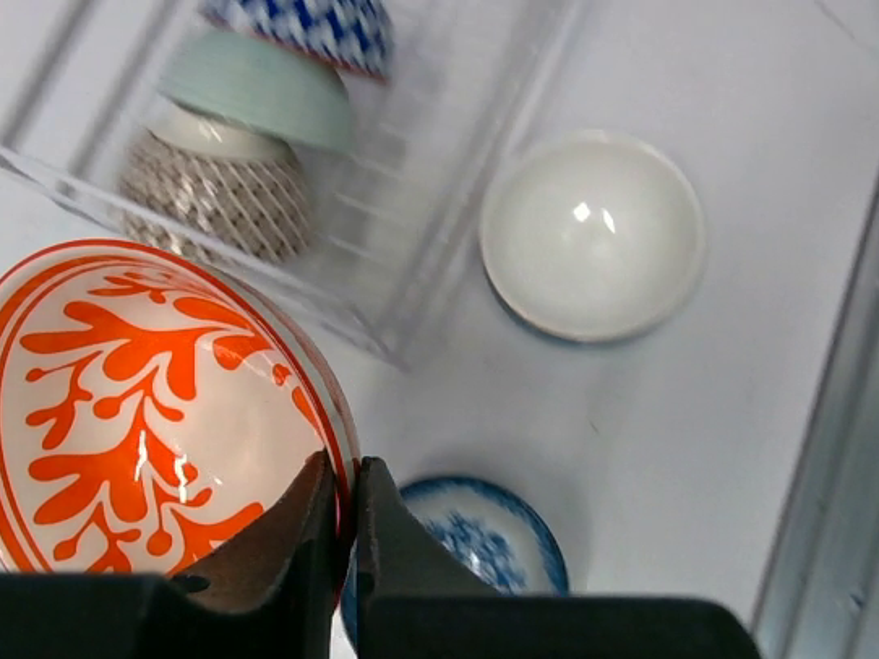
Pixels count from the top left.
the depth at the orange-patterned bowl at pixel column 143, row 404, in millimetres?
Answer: 180 millimetres, roughly.
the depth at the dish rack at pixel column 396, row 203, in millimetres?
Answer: 431 millimetres, roughly.
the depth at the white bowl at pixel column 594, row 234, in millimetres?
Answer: 384 millimetres, roughly.
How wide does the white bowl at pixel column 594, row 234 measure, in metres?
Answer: My estimate is 0.115 metres.
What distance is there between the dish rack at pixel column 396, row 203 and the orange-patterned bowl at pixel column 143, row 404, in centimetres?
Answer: Looks like 29.5 centimetres.
